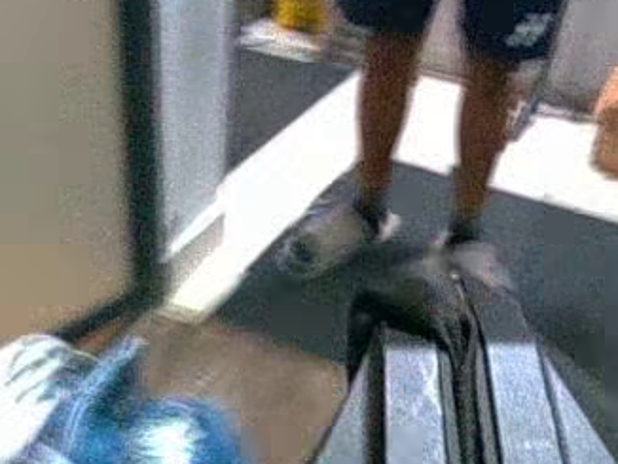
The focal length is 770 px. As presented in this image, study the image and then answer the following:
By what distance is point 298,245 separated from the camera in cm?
141.6

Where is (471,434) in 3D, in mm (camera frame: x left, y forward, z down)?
(-16, 76, 20)

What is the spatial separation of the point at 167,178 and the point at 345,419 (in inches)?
45.74

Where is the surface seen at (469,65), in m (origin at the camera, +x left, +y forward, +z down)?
(-0.271, 1.261, -0.282)

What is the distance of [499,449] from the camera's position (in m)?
0.073

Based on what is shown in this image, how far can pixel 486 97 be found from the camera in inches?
50.16

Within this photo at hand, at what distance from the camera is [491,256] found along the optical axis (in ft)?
4.756

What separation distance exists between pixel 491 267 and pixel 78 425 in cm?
118.5

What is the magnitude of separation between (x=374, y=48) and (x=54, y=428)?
1.064 meters

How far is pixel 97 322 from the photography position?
3.966 feet

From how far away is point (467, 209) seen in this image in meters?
1.402

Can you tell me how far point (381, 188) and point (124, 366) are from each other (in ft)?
3.613

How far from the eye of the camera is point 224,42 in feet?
4.097

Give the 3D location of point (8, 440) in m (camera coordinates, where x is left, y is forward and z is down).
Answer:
(0.109, 0.289, 0.076)

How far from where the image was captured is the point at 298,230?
1.427 meters

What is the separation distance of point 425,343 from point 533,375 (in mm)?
13

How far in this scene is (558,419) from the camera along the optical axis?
7.6cm
